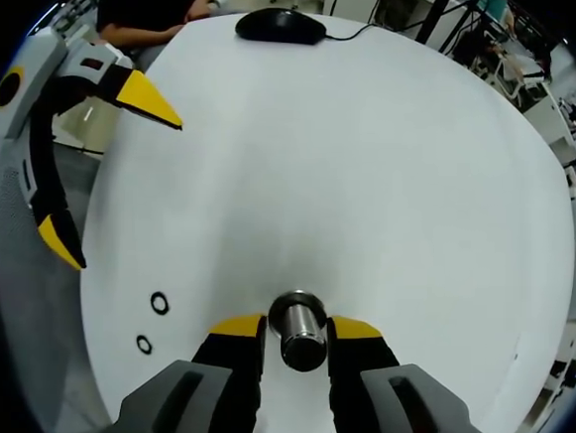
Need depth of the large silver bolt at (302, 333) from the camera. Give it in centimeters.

From the lens, the large silver bolt at (302, 333) is about 7.6 centimeters away.

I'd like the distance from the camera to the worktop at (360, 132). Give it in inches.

The distance from the camera to the worktop at (360, 132) is 6.3 inches.

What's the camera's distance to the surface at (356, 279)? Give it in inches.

The camera is separated from the surface at (356, 279) by 5.4 inches.

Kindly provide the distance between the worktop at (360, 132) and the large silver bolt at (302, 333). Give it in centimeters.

The vector from the worktop at (360, 132) to the large silver bolt at (302, 333) has a length of 15.5 centimeters.

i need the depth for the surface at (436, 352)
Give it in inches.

The depth of the surface at (436, 352) is 4.8 inches.

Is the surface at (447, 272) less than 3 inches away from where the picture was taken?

no

